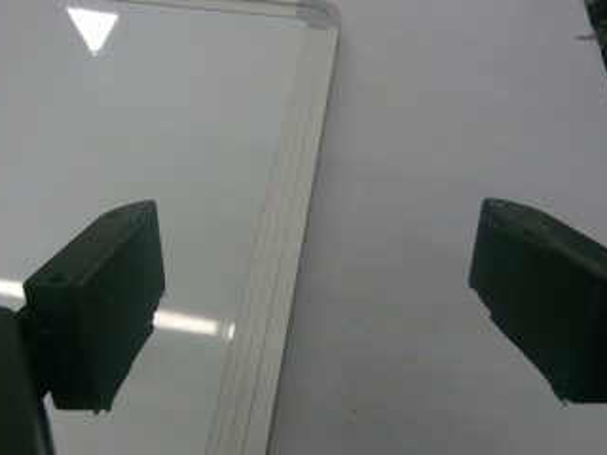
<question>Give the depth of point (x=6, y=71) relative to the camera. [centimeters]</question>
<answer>Roughly 20.9 cm.</answer>
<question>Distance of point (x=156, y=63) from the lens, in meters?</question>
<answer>That's 0.216 m.</answer>
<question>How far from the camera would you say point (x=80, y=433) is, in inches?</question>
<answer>Its depth is about 4.9 in.</answer>
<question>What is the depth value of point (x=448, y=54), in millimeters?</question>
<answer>I'd estimate 231 mm.</answer>
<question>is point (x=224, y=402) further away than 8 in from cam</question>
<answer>No</answer>
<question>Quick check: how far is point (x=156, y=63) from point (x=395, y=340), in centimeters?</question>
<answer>The distance is about 18.2 cm.</answer>
